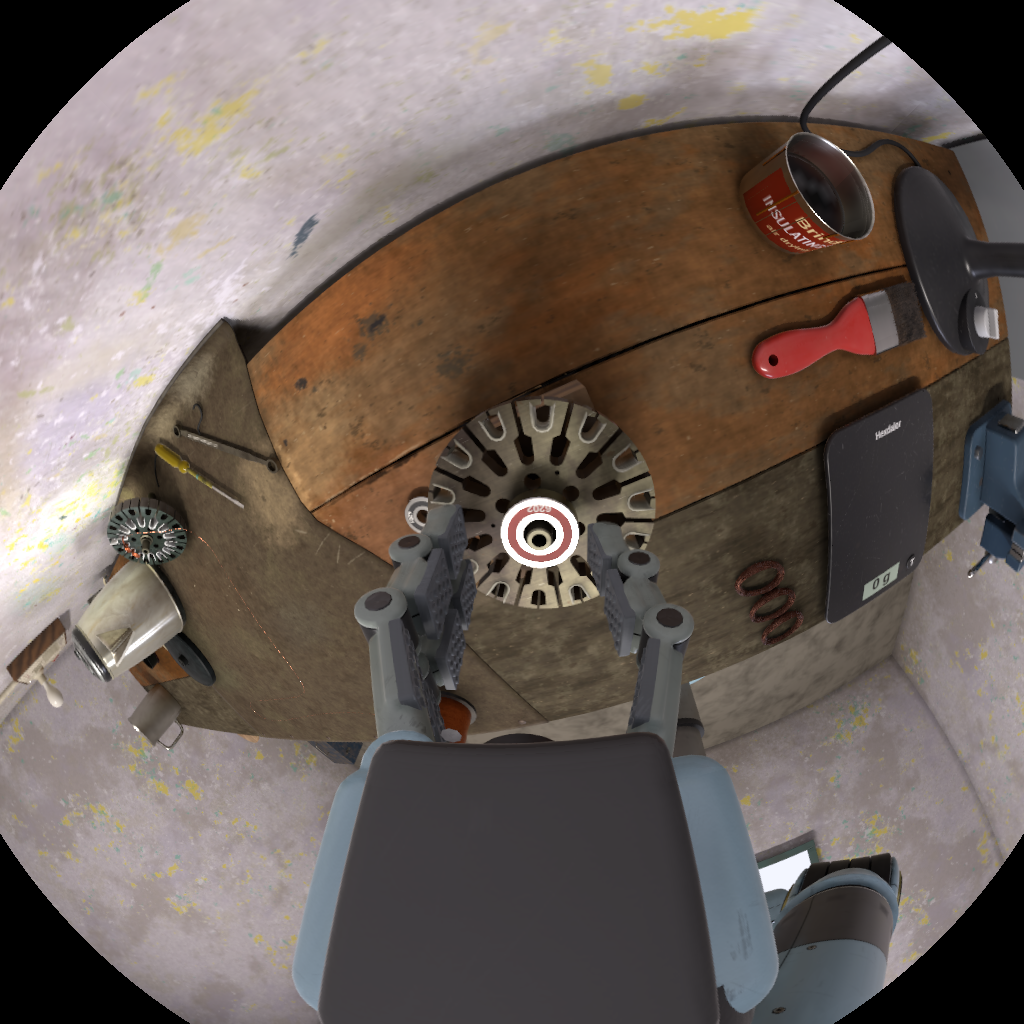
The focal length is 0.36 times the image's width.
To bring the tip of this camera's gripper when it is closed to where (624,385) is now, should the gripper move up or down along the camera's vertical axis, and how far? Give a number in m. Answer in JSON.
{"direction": "up", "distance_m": 0.103}

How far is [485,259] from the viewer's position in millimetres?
201

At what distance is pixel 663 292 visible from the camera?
0.197 m

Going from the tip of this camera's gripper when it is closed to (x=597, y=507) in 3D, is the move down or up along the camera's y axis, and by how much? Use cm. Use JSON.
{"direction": "up", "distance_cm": 2.0}

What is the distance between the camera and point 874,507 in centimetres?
21.6

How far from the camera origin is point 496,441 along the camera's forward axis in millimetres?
162

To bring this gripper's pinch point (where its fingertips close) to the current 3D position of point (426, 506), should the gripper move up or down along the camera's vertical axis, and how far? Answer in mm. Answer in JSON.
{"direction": "up", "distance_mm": 22}

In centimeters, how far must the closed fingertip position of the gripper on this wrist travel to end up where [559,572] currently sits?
6.3

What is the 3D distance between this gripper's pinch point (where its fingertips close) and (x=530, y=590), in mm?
55

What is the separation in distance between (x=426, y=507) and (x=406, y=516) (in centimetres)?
1.9

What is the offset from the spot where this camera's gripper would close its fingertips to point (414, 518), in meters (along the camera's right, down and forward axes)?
(-0.082, -0.013, 0.130)

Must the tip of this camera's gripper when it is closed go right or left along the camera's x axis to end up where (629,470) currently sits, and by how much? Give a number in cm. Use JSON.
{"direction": "right", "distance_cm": 4.7}

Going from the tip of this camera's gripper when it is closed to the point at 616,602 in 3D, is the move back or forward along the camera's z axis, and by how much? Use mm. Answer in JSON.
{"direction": "back", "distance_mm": 39}

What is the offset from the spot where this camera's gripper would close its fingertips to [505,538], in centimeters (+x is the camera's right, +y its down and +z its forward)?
(-0.9, -0.6, 1.7)

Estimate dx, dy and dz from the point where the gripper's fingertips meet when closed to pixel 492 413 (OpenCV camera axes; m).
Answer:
(-0.015, -0.062, 0.012)

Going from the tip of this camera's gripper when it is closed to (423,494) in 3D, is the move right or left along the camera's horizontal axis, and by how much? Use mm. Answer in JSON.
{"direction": "left", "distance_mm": 74}

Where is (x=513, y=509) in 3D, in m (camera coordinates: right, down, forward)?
(0.001, -0.001, 0.155)

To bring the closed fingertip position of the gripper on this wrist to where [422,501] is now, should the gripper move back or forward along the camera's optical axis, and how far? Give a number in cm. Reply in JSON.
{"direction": "forward", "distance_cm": 12.4}

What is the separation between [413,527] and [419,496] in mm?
27
